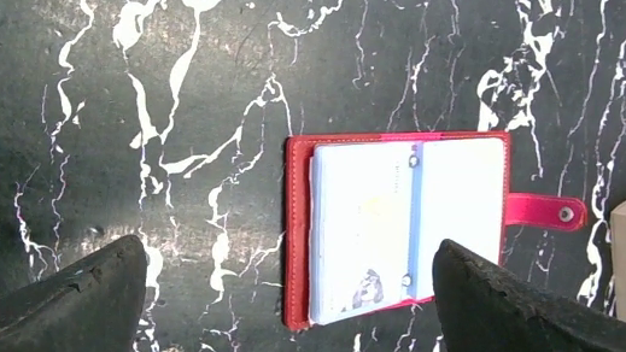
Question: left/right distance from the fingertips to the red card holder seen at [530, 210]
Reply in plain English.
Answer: It's 158 mm right.

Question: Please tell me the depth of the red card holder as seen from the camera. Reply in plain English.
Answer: Roughly 346 mm from the viewpoint.

